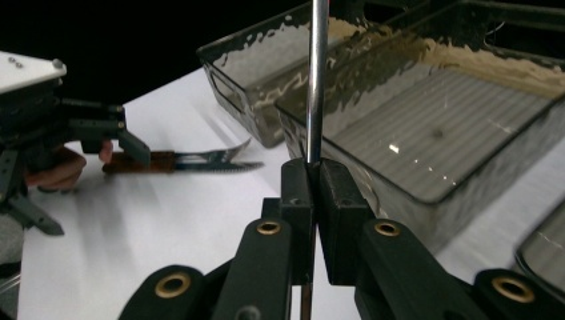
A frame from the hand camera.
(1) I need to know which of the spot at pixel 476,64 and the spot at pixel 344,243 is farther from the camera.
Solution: I think the spot at pixel 476,64.
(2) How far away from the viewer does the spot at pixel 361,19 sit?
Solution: I'd estimate 45 cm.
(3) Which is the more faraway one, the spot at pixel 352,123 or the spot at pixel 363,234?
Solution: The spot at pixel 352,123 sits farther back.
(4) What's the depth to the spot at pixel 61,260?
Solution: It's 27 cm away.
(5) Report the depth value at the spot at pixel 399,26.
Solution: The camera is 33 cm from the spot at pixel 399,26.
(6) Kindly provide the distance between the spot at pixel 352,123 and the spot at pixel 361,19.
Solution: That's roughly 23 cm.
